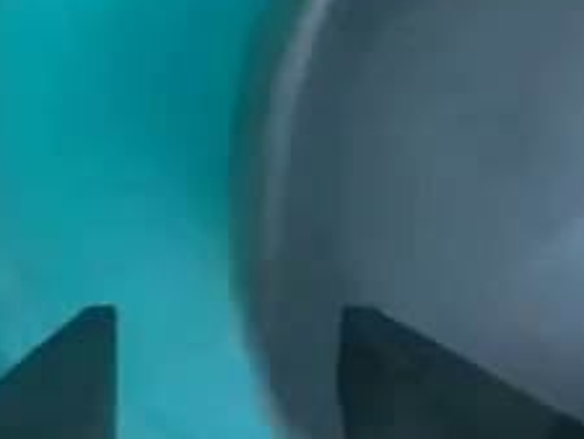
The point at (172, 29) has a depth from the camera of 16.6 cm.
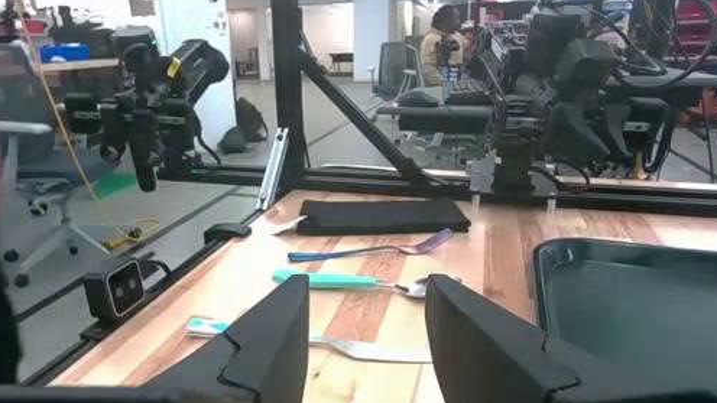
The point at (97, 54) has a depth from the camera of 375.6 cm.
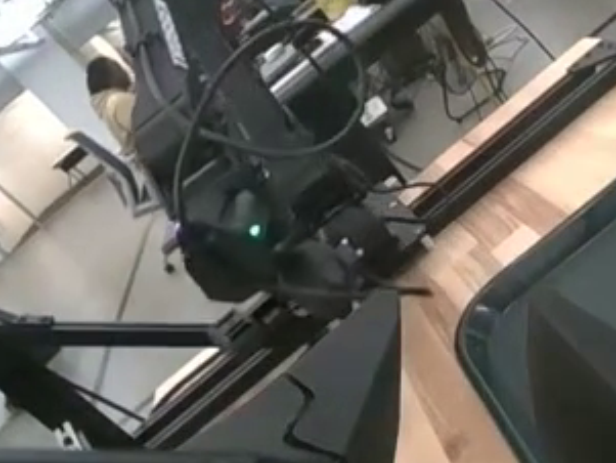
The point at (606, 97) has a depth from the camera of 71.0 cm.
